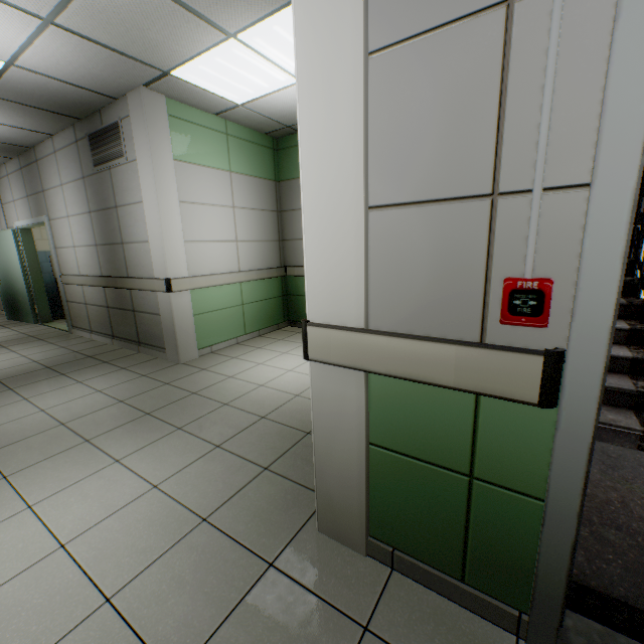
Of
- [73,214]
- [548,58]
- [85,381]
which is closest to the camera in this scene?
[548,58]

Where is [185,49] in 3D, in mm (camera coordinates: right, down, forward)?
(-1261, -2518, 2979)

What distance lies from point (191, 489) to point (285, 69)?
13.1ft

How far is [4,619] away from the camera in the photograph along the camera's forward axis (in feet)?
4.43

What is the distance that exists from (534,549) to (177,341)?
13.7 ft

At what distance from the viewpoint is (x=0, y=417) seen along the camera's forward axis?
3072mm

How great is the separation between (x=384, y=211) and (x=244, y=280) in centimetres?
422

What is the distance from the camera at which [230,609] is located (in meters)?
1.36

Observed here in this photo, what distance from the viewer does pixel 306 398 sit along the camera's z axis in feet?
10.6

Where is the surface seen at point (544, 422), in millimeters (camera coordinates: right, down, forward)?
(722, 324, 1043)

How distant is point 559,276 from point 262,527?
1807 mm

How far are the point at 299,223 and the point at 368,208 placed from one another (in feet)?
15.1

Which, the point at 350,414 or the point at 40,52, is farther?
the point at 40,52

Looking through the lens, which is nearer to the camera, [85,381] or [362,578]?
[362,578]

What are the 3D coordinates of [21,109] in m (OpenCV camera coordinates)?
(-3.78, -2.68, 4.05)

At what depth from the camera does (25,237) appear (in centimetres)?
679

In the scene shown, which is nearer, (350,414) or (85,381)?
(350,414)

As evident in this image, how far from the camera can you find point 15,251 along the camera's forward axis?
22.3 ft

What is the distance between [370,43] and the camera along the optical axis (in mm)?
1094

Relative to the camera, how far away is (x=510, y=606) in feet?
4.06

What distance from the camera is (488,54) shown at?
93cm

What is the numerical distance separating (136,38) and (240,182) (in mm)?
2204

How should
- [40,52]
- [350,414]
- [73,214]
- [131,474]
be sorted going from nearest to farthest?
[350,414]
[131,474]
[40,52]
[73,214]
